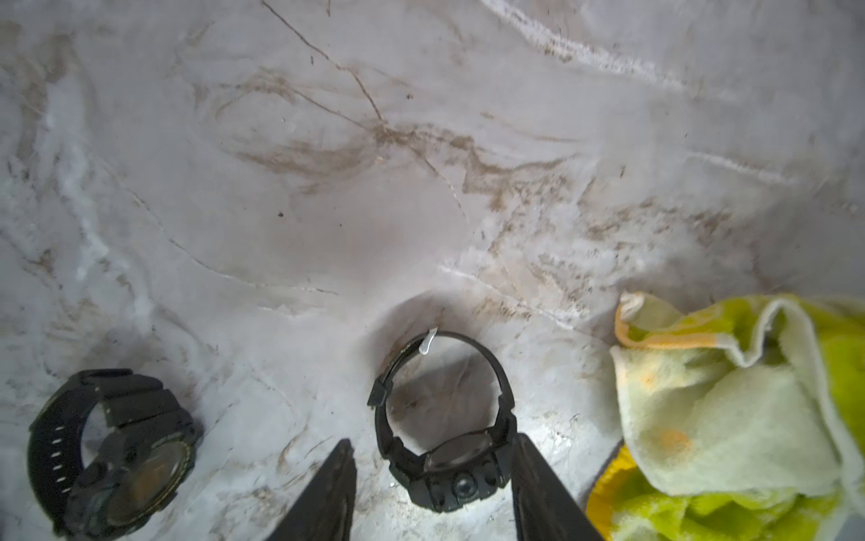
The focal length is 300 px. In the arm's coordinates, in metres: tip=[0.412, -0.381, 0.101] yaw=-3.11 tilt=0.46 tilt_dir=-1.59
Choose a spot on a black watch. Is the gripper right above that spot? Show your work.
Black watch: at (457, 474)
Spot straight below the gripper: (424, 370)
Offset right in the image ≈ 0.014 m
Offset up in the image ≈ -0.029 m
Image right, in the arm's axes = (cos(yaw), sin(yaw)) = (cos(-3.11), sin(-3.11)) = (-1.000, -0.032)
Image up, in the arm's axes = (-sin(yaw), cos(yaw)) = (0.032, -1.000)
Move = offset right × image right + offset up × image up = 0.014 × (-1.000, -0.032) + (-0.029) × (0.032, -1.000) = (-0.015, 0.029) m
New position = tip + move = (0.412, -0.381) + (-0.015, 0.029) = (0.397, -0.352) m
Distance to move = √((-0.015)² + 0.029²) = 0.033 m
Lined up (within 0.02 m)? 0.033 ≥ 0.02, so no
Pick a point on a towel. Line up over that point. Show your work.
Towel: at (740, 380)
Spot straight below the gripper: (424, 370)
Offset right in the image ≈ 0.144 m
Offset up in the image ≈ 0.007 m (measured in the arm's xy plane; from this camera angle, the point appears below the landing spot)
Image right, in the arm's axes = (cos(yaw), sin(yaw)) = (cos(-3.11), sin(-3.11)) = (-1.000, -0.032)
Image up, in the arm's axes = (-sin(yaw), cos(yaw)) = (0.032, -1.000)
Move = offset right × image right + offset up × image up = 0.144 × (-1.000, -0.032) + 0.007 × (0.032, -1.000) = (-0.144, -0.012) m
New position = tip + move = (0.412, -0.381) + (-0.144, -0.012) = (0.268, -0.393) m
Distance to move = √((-0.144)² + (-0.012)²) = 0.144 m
Lined up before moving (within 0.02 m)? 0.144 ≥ 0.02, so no
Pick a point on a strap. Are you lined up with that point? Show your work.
Strap: at (133, 397)
Spot straight below the gripper: (424, 370)
Offset right in the image ≈ -0.147 m
Offset up in the image ≈ -0.003 m
Image right, in the arm's axes = (cos(yaw), sin(yaw)) = (cos(-3.11), sin(-3.11)) = (-1.000, -0.032)
Image up, in the arm's axes = (-sin(yaw), cos(yaw)) = (0.032, -1.000)
Move = offset right × image right + offset up × image up = -0.147 × (-1.000, -0.032) + (-0.003) × (0.032, -1.000) = (0.147, 0.008) m
New position = tip + move = (0.412, -0.381) + (0.147, 0.008) = (0.559, -0.373) m
Distance to move = √(0.147² + 0.008²) = 0.147 m
Lined up (within 0.02 m)? 0.147 ≥ 0.02, so no
